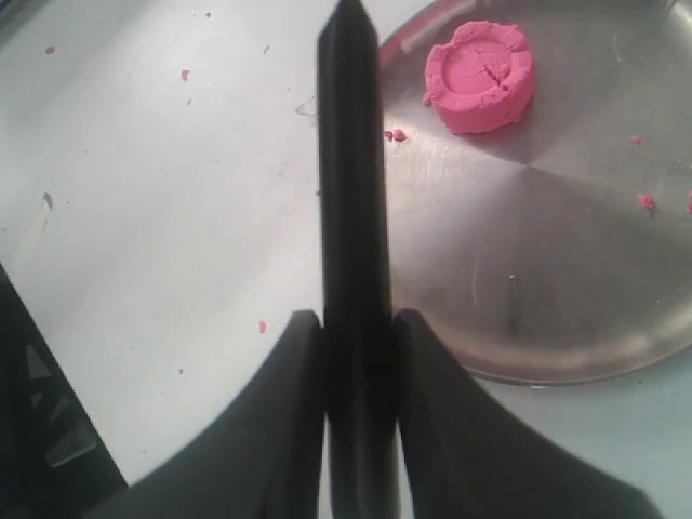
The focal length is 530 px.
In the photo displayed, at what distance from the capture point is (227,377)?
373mm

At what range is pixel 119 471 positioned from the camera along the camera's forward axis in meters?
0.376

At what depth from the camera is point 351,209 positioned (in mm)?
113

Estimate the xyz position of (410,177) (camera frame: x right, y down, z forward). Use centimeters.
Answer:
(4.5, -3.9, 36.2)

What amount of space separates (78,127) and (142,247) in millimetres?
158

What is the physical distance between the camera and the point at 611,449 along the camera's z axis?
28.7 centimetres

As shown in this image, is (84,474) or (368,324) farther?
(84,474)

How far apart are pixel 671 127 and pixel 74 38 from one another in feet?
1.791

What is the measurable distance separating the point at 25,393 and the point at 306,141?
299mm

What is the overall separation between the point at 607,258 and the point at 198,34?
1.303ft

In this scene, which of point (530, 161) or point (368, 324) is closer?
point (368, 324)

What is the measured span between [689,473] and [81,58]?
59.4cm

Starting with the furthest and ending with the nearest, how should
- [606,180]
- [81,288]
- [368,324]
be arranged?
[81,288]
[606,180]
[368,324]

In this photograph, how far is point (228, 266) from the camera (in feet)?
1.322

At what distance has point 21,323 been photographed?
45.0cm

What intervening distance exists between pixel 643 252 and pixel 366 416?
25.2 cm

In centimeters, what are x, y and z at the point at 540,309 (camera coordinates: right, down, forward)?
(11.2, 4.3, 30.6)

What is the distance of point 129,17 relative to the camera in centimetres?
53.7

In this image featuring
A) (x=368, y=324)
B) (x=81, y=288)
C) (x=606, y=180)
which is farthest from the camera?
(x=81, y=288)

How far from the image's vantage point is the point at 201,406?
372 mm

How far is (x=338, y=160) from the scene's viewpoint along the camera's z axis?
0.377 feet

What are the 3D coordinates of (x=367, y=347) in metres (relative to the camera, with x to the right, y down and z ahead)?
(0.005, 0.023, 0.110)
